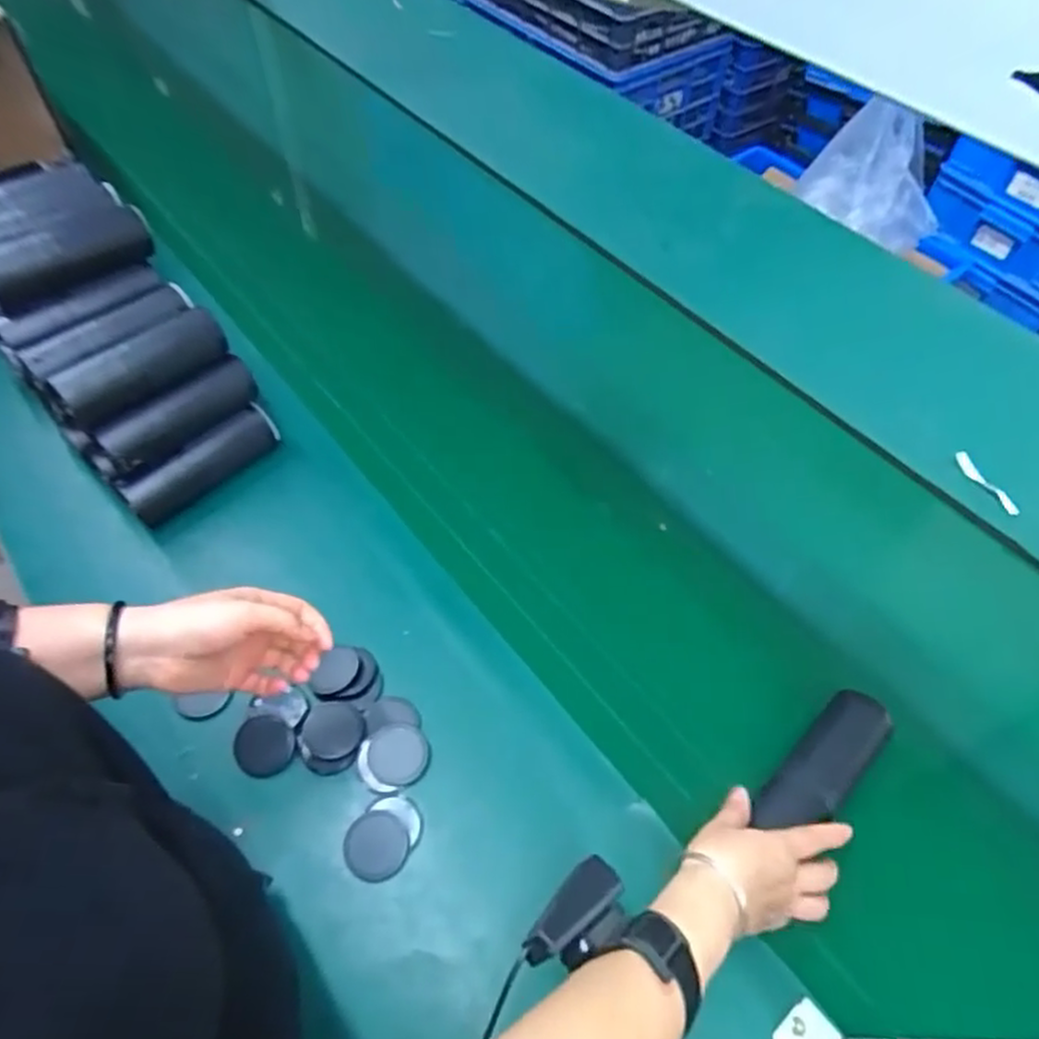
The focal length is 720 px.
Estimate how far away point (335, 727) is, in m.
0.629
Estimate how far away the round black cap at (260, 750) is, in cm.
62.4
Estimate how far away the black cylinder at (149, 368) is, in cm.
72.2
